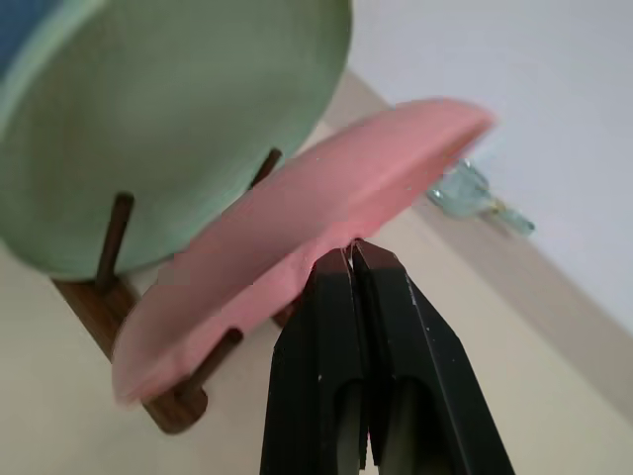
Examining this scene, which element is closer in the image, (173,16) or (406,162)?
(406,162)

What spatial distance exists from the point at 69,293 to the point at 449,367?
0.715 feet

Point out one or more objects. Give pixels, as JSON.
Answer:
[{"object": "pink plate", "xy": [297, 224]}]

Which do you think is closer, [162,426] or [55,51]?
[55,51]

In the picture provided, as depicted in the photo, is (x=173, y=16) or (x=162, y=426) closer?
(x=173, y=16)

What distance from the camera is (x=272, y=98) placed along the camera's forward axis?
0.219 m

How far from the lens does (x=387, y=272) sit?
7.4 centimetres

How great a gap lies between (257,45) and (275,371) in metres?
0.164

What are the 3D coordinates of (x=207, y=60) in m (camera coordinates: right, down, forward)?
(-0.046, -0.078, 0.171)

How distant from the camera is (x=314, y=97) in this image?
0.237 meters

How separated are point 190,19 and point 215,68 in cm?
3.1

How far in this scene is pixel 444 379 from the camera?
0.059 m

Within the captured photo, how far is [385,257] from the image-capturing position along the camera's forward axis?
82mm

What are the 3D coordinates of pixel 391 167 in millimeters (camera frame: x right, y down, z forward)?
(20, -18, 100)

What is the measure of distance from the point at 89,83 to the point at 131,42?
2.1 centimetres

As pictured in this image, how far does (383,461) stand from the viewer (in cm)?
6.6

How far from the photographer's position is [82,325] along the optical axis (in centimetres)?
22.1

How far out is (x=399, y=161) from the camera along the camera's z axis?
0.331 feet
